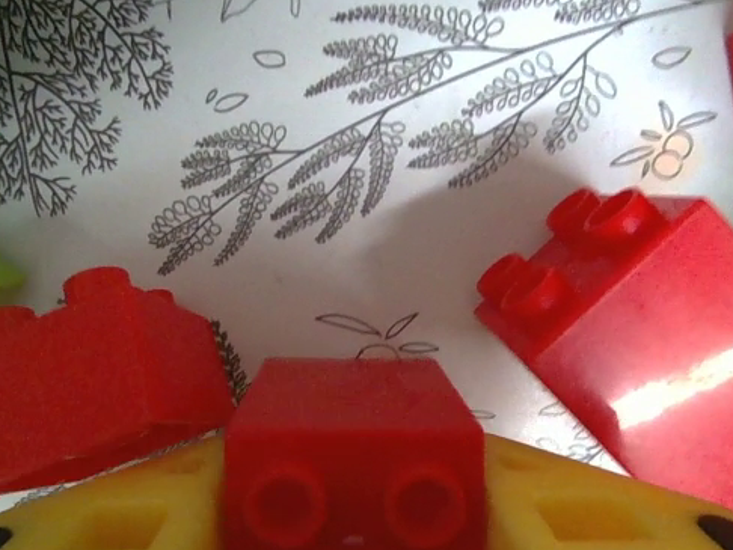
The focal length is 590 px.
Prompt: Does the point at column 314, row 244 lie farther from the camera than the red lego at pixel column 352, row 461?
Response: yes

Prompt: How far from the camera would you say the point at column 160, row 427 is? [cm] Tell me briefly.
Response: Estimated at 8.1 centimetres.

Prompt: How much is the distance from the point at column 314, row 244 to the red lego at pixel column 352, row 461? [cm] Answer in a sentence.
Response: That's roughly 4.5 centimetres.

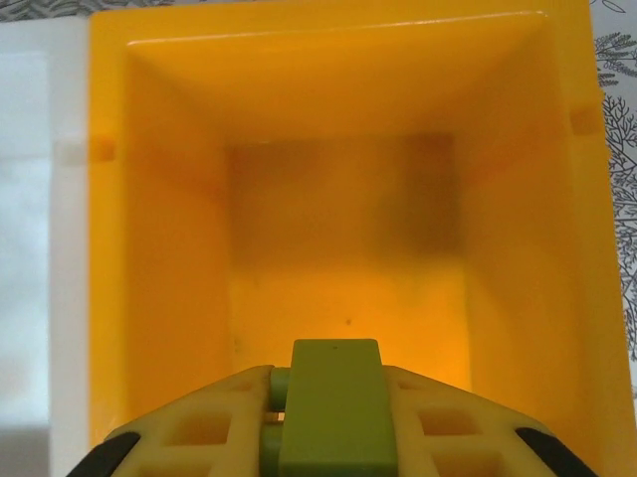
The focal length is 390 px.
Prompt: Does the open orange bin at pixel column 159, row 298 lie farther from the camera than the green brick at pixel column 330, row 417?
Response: yes

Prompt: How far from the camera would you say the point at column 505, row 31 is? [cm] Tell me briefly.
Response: Estimated at 9.8 centimetres.

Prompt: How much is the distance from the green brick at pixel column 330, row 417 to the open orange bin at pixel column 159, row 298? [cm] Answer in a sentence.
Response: That's roughly 6.1 centimetres.

